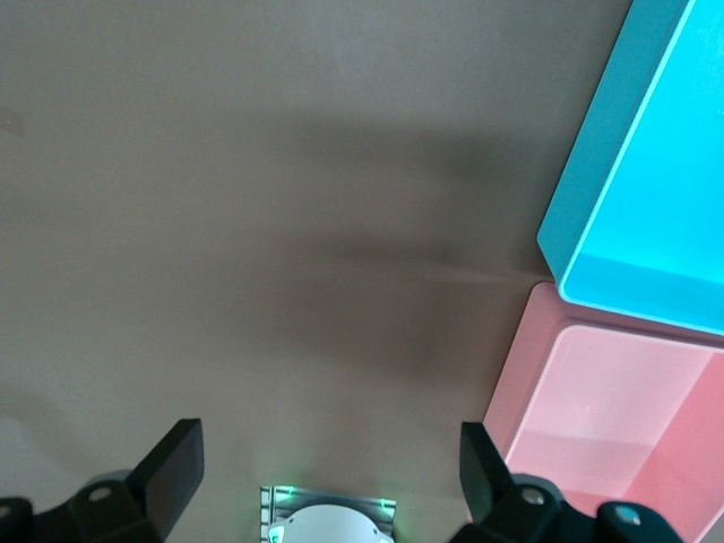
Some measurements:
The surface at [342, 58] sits 37 centimetres from the camera.
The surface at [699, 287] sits 42 centimetres from the camera.
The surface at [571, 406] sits 52 centimetres from the camera.
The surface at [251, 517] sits 66 centimetres from the camera.
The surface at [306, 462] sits 59 centimetres from the camera.
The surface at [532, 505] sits 10 centimetres from the camera.
